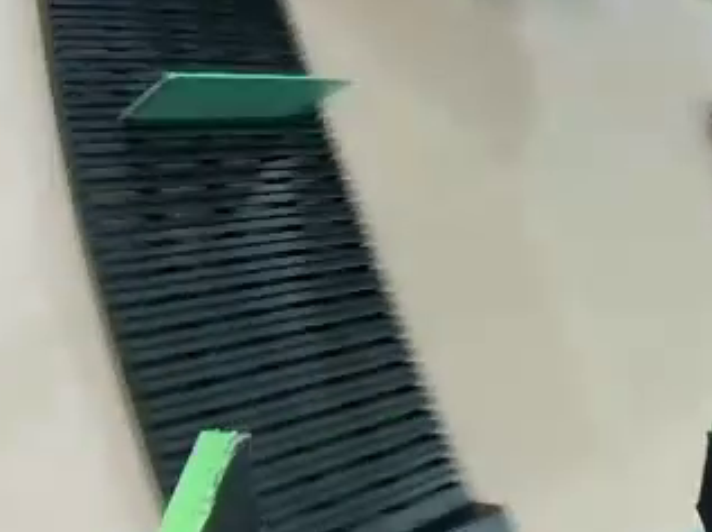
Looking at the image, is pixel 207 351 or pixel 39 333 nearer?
pixel 39 333

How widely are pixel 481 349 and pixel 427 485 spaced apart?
132 mm

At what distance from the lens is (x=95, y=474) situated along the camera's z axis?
0.379 meters

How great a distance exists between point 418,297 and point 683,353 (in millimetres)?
290

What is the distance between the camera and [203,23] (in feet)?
1.694

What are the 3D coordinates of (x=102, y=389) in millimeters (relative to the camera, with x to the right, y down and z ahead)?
(-130, 63, 398)

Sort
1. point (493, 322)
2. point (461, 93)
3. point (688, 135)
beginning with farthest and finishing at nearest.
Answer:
point (688, 135) → point (461, 93) → point (493, 322)

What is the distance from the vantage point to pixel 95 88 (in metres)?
0.455

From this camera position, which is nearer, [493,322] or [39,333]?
[39,333]

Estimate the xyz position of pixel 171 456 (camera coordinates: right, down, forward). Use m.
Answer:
(-0.094, 0.096, 0.397)

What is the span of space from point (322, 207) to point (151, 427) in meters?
0.183

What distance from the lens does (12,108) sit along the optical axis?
1.415 feet

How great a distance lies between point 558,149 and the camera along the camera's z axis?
2.322 ft

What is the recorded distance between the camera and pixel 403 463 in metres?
0.462

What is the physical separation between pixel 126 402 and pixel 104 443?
2.5cm

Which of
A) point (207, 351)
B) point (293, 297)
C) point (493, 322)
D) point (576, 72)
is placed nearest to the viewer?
point (207, 351)

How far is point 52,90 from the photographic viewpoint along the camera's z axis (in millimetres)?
445

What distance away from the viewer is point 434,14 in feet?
2.266

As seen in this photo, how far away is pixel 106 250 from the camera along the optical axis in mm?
423

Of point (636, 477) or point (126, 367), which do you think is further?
point (636, 477)

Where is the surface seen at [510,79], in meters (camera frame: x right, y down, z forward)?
(0.138, -0.168, 0.711)

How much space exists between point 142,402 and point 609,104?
580 mm

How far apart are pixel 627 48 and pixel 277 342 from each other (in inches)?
23.96
